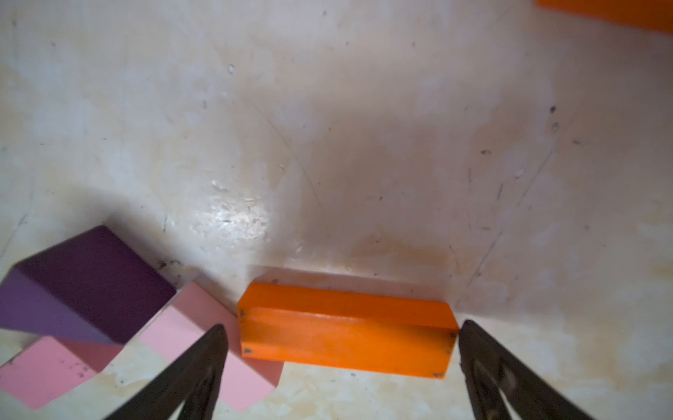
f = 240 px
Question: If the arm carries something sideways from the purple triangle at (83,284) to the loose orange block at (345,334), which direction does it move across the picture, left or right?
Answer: right

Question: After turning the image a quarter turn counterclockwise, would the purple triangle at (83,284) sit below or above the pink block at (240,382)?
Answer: below

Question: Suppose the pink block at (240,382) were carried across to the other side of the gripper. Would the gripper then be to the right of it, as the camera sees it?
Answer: no

